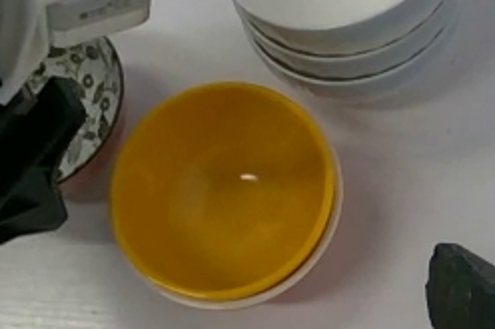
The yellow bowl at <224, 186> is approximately 111 mm in width.
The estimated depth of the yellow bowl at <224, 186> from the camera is 419 mm.
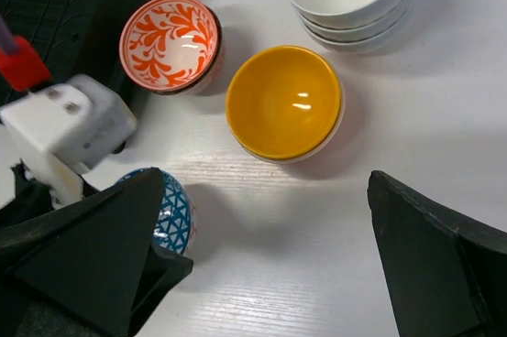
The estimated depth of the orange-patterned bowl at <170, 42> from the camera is 441 mm.
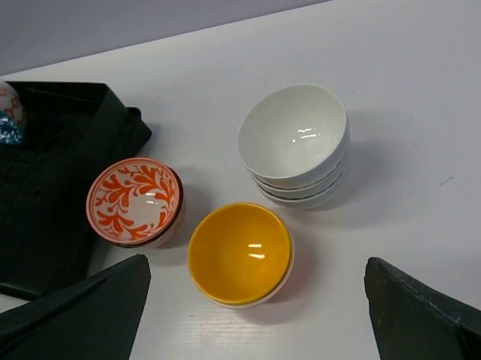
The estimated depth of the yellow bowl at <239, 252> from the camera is 437 mm.
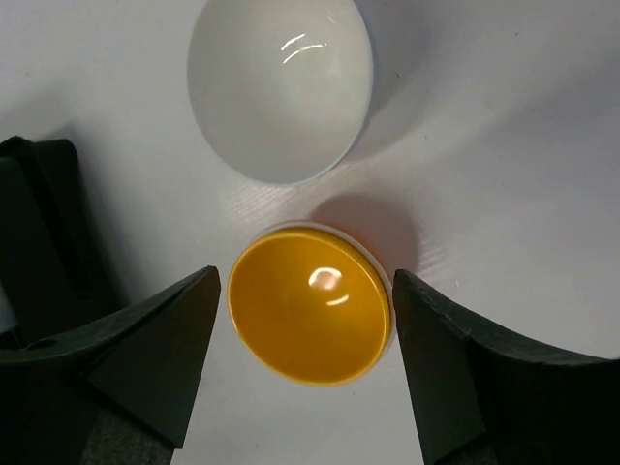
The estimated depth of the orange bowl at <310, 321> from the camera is 290 mm.
